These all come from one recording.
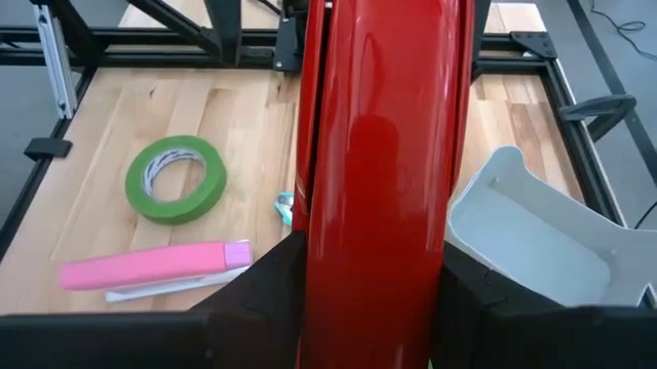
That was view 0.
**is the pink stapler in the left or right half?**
Left

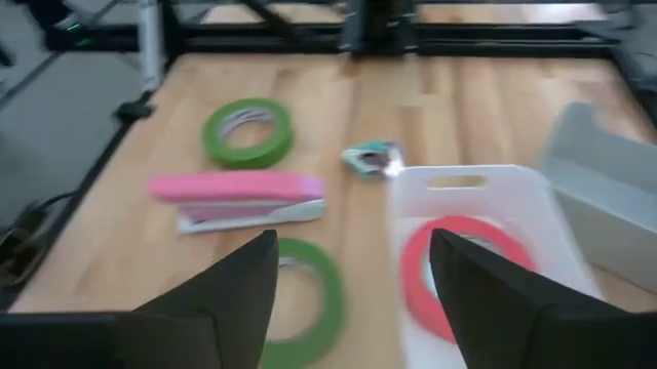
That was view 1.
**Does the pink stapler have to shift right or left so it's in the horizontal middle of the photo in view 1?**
Right

